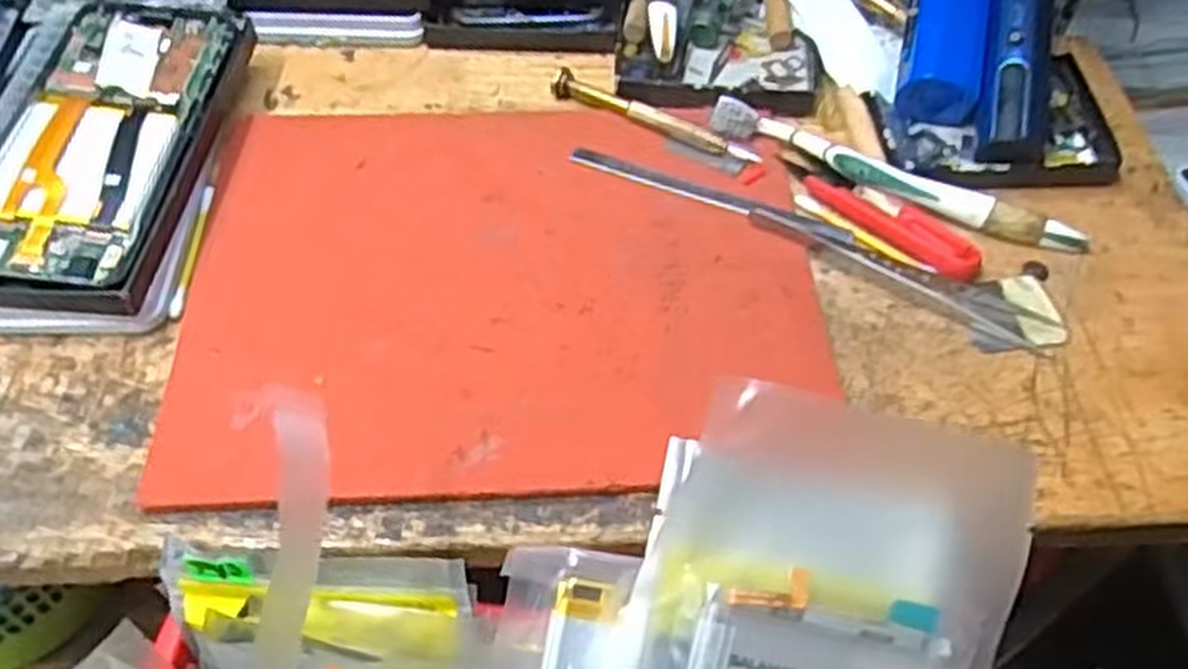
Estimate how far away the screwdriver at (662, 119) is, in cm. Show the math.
Opposite edges: (554, 74), (757, 163)
Actual span across the line of sight ≈ 10.3 cm
Span in pixels = √((757 − 554)² + (163 − 74)²) = 222 px
Focal length ≈ 990 px
Depth = focal length × actual span / span in pixels = 990 × 10.3 / 222 = 45.9 cm
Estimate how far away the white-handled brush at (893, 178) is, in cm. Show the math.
Opposite edges: (713, 110), (1088, 251)
Actual span across the line of sight ≈ 17.7 cm
Span in pixels = √((1088 − 713)² + (251 − 110)²) = 401 px
Depth = focal length × actual span / span in pixels = 990 × 17.7 / 401 = 43.7 cm
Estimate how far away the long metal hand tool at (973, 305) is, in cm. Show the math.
Opposite edges: (570, 159), (1050, 296)
Actual span across the line of sight ≈ 21.5 cm
Span in pixels = √((1050 − 570)² + (296 − 159)²) = 499 px
Depth = focal length × actual span / span in pixels = 990 × 21.5 / 499 = 42.7 cm
